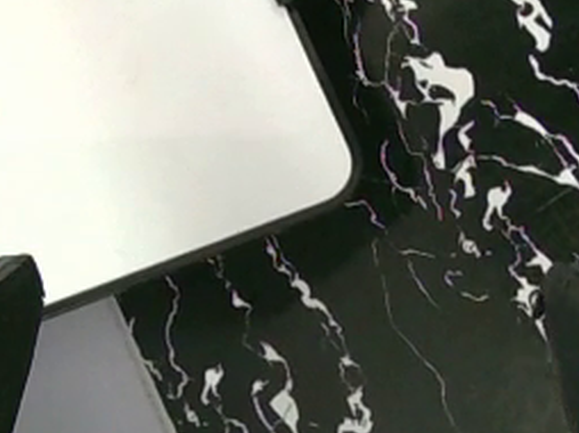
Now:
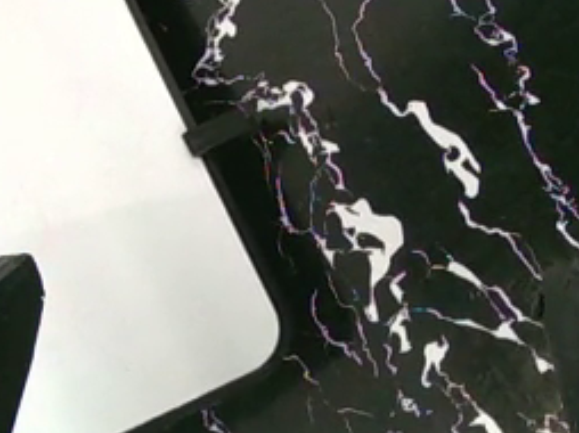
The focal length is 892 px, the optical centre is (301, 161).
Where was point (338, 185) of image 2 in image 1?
[413, 40]
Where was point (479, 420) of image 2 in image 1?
[536, 260]
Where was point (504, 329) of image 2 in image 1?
[566, 175]
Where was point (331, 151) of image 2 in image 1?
[409, 8]
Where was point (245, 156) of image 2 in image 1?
[325, 11]
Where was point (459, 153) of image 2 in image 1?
[532, 9]
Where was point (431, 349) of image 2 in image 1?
[495, 194]
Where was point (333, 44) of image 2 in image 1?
out of view
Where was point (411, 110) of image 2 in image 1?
out of view
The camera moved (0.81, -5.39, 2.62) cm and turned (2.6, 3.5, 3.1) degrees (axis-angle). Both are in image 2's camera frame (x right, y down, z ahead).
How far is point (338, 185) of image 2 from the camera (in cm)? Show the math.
In image 1: (413, 40)
Lens distortion: small
With the camera's turn undone = (413, 40) rotated by (-2.6, -3.5, -3.1) degrees = (352, 77)
Disparity in y = 77 − 185 = -108 px
Pixels from centre = 77 − 161 = -84 px
Depth = (focal length × move down − pixels from centre × move ahead) / disparity = (892 × (-5.39) − (-84) × 2.62) / (-108) = (-4807.88 − (-220.08)) / (-108) = -4587.8 / (-108) = 42.5 cm
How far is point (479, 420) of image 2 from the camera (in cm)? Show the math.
In image 1: (536, 260)
Lens distortion: small
With the camera's turn undone = (536, 260) rotated by (-2.6, -3.5, -3.1) degrees = (486, 288)
Disparity in y = 288 − 420 = -132 px
Pixels from centre = 288 − 161 = 127 px
Depth = (focal length × move down − pixels from centre × move ahead) / disparity = (892 × (-5.39) − 127 × 2.62) / (-132) = (-4807.88 − 332.74) / (-132) = -5140.62 / (-132) = 38.9 cm
